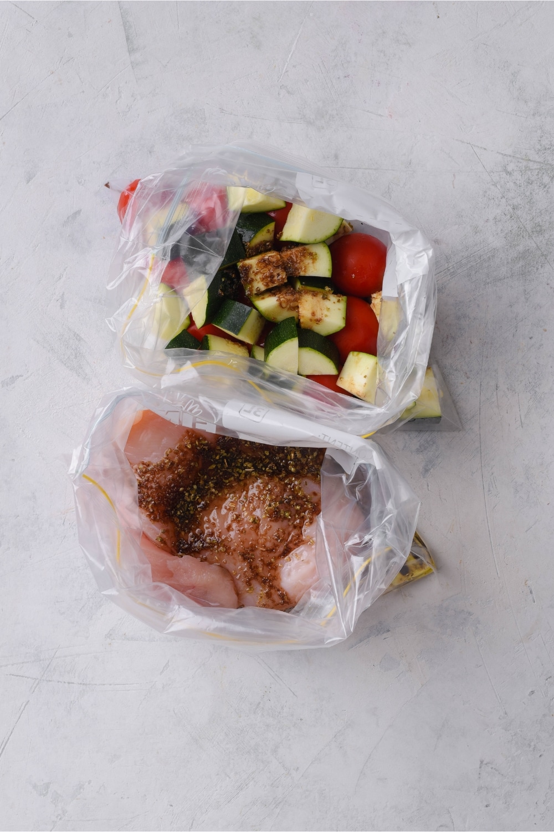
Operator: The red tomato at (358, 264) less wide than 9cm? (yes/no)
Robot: yes
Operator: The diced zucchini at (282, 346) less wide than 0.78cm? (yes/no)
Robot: no
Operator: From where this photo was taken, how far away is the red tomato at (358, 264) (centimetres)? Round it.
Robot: 43
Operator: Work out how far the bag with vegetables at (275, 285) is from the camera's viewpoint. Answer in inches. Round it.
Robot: 16
